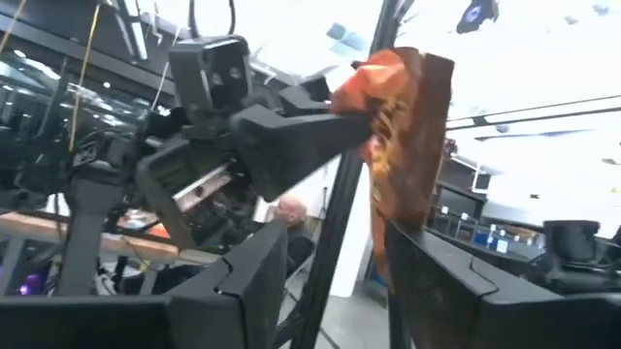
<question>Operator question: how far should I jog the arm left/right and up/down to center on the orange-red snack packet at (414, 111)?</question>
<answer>Right by 0.021 m and up by 0.041 m</answer>
